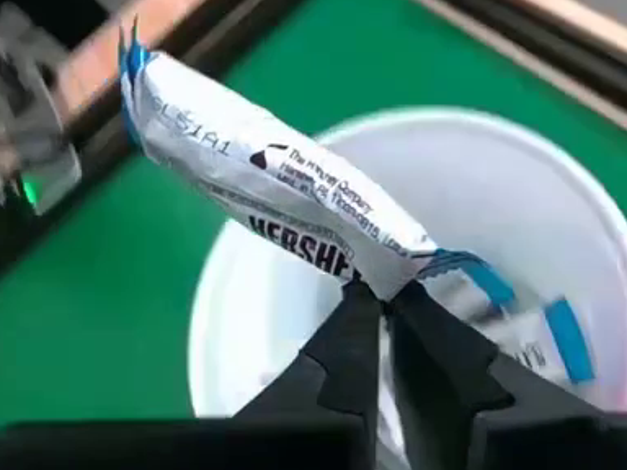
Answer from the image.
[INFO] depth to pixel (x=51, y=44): 0.689 m.
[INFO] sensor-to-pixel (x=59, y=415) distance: 0.364 m.
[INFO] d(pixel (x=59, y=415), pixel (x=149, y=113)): 0.331 m.
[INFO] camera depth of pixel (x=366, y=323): 0.085 m.
